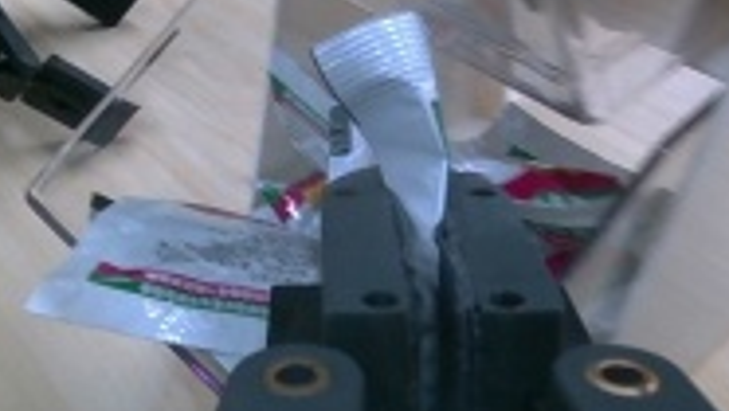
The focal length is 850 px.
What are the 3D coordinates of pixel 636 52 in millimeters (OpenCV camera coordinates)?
(47, -27, 149)

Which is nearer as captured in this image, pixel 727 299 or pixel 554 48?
pixel 554 48

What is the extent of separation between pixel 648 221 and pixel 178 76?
10.79 inches

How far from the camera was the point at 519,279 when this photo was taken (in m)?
0.09

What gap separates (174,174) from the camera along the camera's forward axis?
13.64 inches

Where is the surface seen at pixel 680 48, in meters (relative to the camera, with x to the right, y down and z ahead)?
(0.060, -0.030, 0.163)

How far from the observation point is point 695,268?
8.45 inches

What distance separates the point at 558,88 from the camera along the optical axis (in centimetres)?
15.1

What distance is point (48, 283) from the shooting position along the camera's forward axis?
19.5 cm

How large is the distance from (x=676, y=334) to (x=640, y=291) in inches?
2.01

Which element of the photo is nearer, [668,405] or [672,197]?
[668,405]

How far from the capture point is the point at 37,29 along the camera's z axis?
432 millimetres

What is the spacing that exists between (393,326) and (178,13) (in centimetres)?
39.6

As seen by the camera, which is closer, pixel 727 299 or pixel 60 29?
pixel 727 299

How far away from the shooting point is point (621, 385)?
0.08m

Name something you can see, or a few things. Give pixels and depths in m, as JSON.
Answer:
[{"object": "silver sachet", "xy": [393, 91], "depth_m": 0.123}]

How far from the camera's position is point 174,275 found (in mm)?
199

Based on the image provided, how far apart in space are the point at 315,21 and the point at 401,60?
0.15 m
